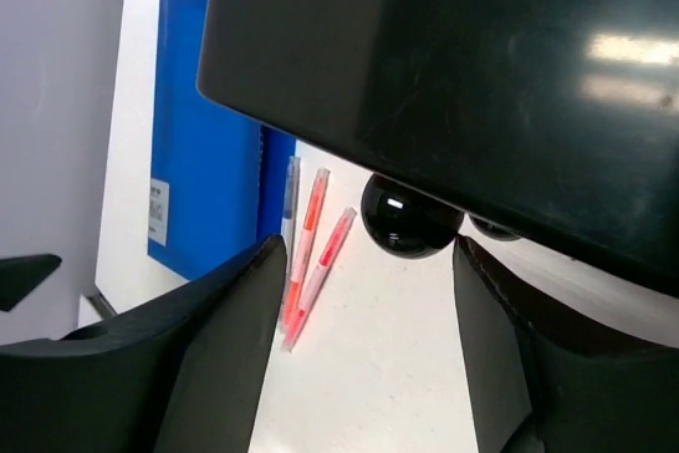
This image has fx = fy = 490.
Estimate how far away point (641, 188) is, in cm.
7.7
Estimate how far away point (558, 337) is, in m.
0.074
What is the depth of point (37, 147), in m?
0.678
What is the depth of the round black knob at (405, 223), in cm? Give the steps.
True span ~ 2.8 cm
Endpoints: (360, 204), (449, 243)
Span in the image = sqrt((449 - 360)**2 + (243 - 204)**2) = 97 px
Distance = focal length * true span / span in the image = 490 * 2.8 / 97 = 14.1 cm
